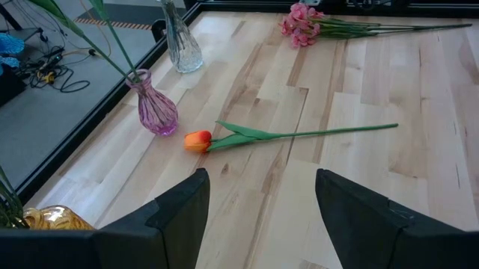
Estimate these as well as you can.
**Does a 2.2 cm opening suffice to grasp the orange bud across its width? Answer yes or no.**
no

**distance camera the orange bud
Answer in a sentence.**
The image puts the orange bud at a depth of 36.7 cm.

